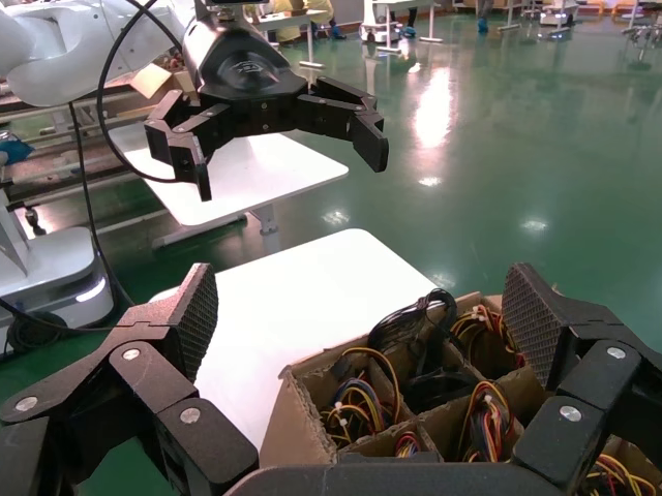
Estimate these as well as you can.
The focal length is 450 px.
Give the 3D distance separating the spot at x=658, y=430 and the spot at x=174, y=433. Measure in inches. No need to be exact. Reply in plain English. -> About 4 in, straight-line.
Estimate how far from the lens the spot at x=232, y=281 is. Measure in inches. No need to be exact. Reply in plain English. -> Estimated at 40 in.
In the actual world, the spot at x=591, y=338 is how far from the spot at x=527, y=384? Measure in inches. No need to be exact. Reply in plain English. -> About 15 in apart.
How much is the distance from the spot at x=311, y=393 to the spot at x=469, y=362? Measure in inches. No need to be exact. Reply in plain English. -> approx 7 in
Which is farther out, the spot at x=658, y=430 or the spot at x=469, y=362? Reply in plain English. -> It would be the spot at x=469, y=362.
